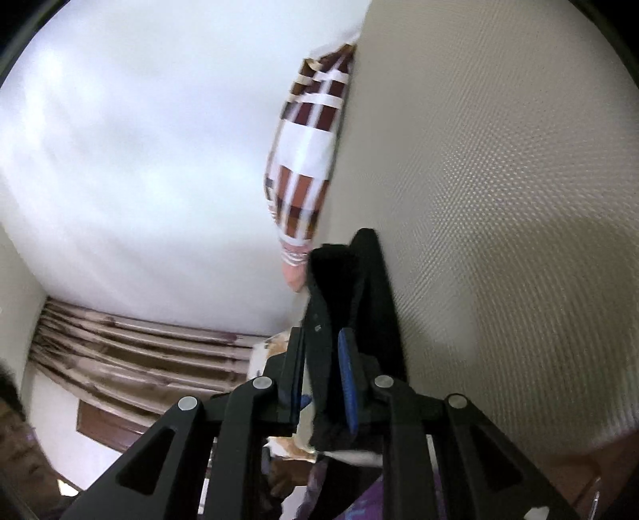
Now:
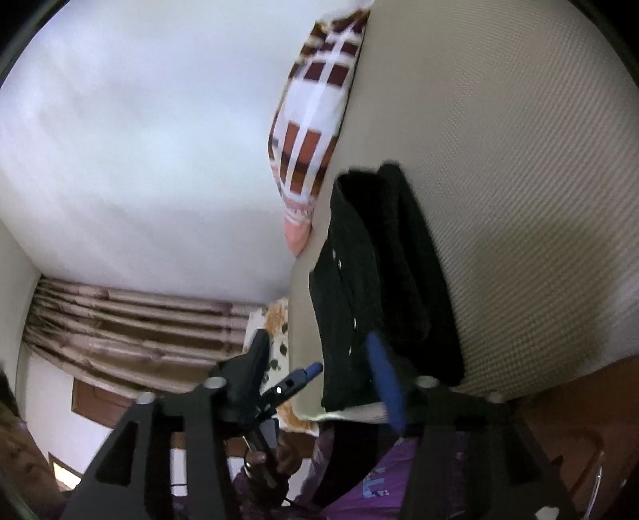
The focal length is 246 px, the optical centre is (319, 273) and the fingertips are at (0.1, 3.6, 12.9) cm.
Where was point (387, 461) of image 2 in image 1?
[369, 494]
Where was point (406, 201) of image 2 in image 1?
[373, 281]
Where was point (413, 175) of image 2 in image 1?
[388, 237]
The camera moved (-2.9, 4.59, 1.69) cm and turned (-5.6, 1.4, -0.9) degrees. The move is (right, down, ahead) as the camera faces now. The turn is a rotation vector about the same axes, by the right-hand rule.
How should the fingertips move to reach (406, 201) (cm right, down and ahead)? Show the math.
Same point in image 1: (373, 281)
Lens distortion: too large to triangulate
Depth by eye ≈ 19.9 cm
Right of the camera ≈ 7.6 cm
Down from the camera ≈ -6.3 cm
From the fingertips = (right, down, depth) − fingertips = (7.6, -6.3, 19.9) − (0.1, 3.6, 12.9) = (7.5, -9.9, 7.0) cm
Between the fingers? no
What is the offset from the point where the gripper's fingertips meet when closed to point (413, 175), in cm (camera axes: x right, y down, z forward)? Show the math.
Same point in image 1: (388, 237)
Lens distortion: too large to triangulate
Depth by eye ≈ 21.0 cm
Right of the camera ≈ 9.0 cm
Down from the camera ≈ -9.4 cm
From the fingertips = (right, down, depth) − fingertips = (9.0, -9.4, 21.0) − (0.1, 3.6, 12.9) = (8.9, -13.0, 8.1) cm
Between the fingers? no
